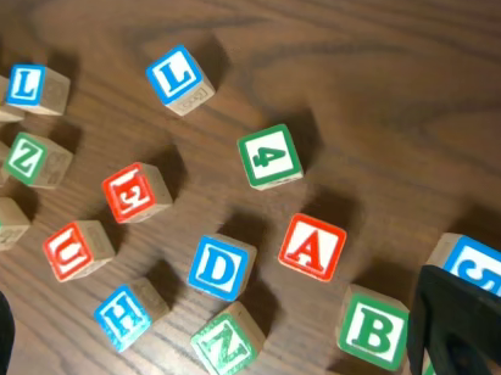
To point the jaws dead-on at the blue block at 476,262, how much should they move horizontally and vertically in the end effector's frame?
Right 0.134 m, down 0.050 m.
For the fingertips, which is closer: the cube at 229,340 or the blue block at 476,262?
The cube.
